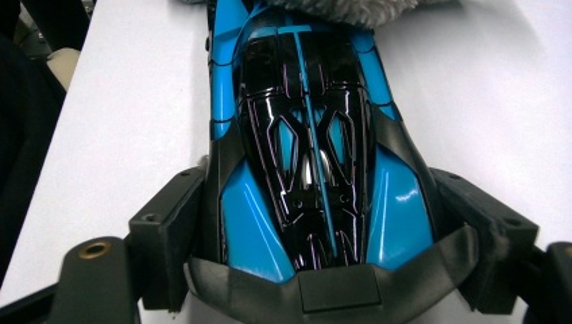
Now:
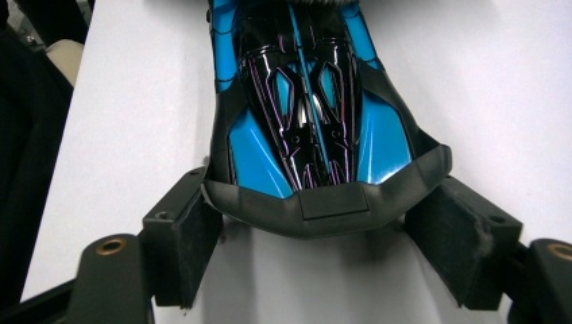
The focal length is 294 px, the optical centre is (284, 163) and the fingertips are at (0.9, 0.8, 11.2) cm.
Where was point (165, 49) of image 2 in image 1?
[161, 76]
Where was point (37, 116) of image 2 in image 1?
[29, 132]
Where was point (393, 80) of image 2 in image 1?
[412, 134]
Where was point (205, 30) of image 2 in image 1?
[204, 59]
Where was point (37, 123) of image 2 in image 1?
[28, 139]
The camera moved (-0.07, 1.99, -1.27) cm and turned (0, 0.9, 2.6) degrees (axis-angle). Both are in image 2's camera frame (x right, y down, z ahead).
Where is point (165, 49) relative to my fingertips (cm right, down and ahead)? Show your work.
Match in image 1: (161, 76)
Lens distortion: small
Corrected for the turn = (161, 76) rotated by (0, -0.9, -2.6) degrees = (152, 81)
Shift in y = 81 - 49 = 32 px
Pixels from centre = 81 - 163 = -82 px
Depth = (focal length · move down - pixels from centre · move ahead) / shift = (294 · 1.99 - (-82) · (-1.27)) / 32 = (585.06 - 104.14) / 32 = 480.92 / 32 = 15.0 cm
Right of the camera ≈ -6.2 cm
Down from the camera ≈ -5.9 cm
From the fingertips = (right, down, depth) - fingertips = (-6.2, -5.9, 15.0) - (0.9, 0.8, 11.2) = (-7.1, -6.7, 3.8) cm
Between the fingers? no
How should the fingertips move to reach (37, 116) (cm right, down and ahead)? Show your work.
Match in image 1: (29, 132)
Lens distortion: small
Corrected for the turn = (29, 132) rotated by (0, -0.9, -2.6) degrees = (20, 143)
Shift in y = 143 - 116 = 27 px
Pixels from centre = 143 - 163 = -20 px
Depth = (focal length · move down - pixels from centre · move ahead) / shift = (294 · 1.99 - (-20) · (-1.27)) / 27 = (585.06 - 25.4) / 27 = 559.66 / 27 = 20.7 cm
Right of the camera ≈ -17.7 cm
Down from the camera ≈ -3.3 cm
From the fingertips = (right, down, depth) - fingertips = (-17.7, -3.3, 20.7) - (0.9, 0.8, 11.2) = (-18.6, -4.1, 9.5) cm
Between the fingers? no
